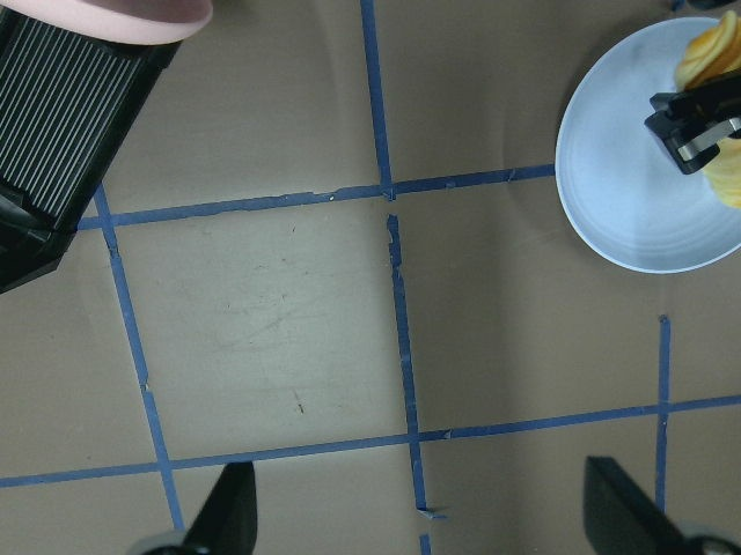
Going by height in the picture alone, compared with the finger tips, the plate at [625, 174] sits higher.
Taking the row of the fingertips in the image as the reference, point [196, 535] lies below it.
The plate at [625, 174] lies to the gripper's right.
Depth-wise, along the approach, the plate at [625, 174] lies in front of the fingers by 30.6 centimeters.
